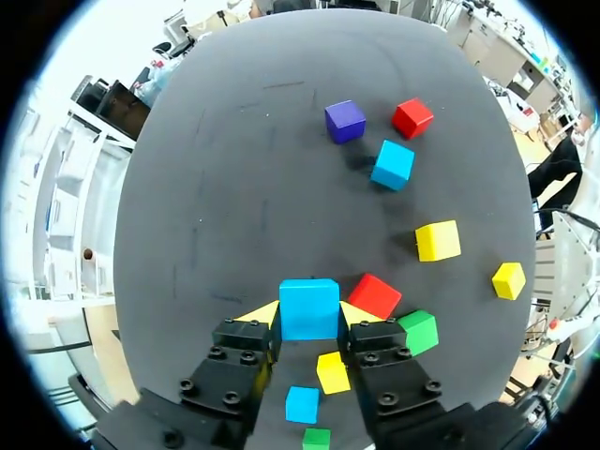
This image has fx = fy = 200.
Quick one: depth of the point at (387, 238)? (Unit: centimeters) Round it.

17 cm.

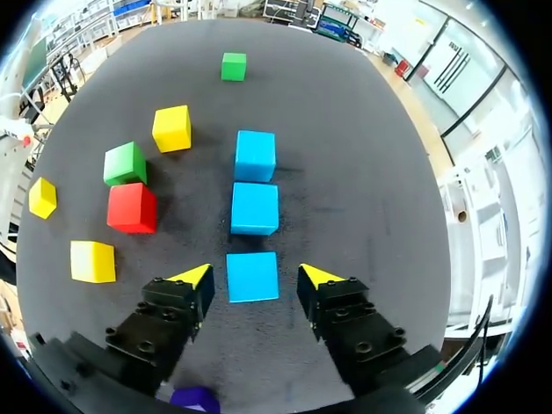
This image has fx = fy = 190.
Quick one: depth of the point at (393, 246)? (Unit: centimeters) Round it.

17 cm.

